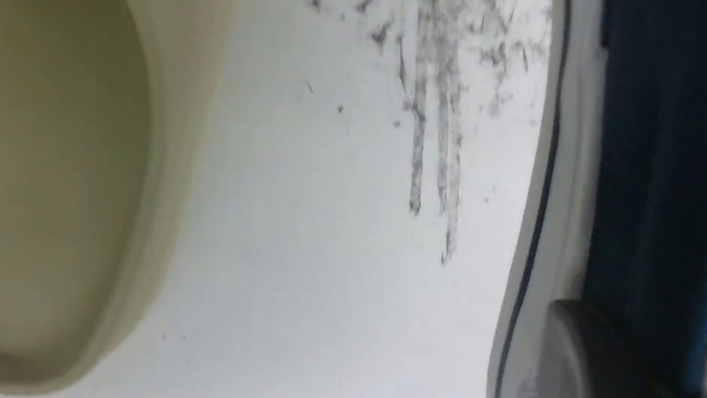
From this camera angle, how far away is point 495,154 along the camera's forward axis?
0.839 feet

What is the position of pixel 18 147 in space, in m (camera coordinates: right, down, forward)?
(-0.107, -0.017, 0.210)

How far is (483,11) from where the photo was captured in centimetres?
24.3

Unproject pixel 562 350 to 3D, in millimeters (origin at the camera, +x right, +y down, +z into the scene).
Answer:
(33, 24, 112)

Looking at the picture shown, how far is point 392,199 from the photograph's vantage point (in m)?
0.25

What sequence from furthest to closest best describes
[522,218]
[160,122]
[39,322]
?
[522,218] > [39,322] > [160,122]

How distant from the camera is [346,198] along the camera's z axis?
25.1 centimetres

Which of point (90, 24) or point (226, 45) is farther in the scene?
point (226, 45)

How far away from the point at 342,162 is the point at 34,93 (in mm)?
106

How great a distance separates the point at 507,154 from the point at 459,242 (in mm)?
38

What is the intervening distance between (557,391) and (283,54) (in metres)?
0.16

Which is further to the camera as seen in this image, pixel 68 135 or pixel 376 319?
pixel 376 319

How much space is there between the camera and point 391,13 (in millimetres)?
239

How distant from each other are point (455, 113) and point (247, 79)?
0.08 m

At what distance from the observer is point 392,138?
0.25 metres

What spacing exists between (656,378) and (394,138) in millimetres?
165

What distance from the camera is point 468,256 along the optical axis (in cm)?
26.3

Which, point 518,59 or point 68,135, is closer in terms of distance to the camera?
point 68,135

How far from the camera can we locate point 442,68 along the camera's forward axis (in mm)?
246

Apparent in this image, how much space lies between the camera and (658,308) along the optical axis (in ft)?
0.32

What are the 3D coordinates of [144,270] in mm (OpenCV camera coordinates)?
(-68, 23, 219)

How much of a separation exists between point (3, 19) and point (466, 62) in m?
0.15

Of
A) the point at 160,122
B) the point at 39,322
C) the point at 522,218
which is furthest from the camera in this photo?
the point at 522,218
